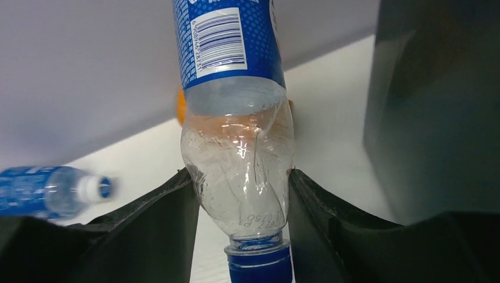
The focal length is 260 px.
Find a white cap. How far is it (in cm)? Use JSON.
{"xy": [94, 188], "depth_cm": 28.5}
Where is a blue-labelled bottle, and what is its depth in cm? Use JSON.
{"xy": [236, 140], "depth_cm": 11.0}
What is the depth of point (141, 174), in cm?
30.2
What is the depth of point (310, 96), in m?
0.29
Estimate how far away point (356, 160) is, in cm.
24.6
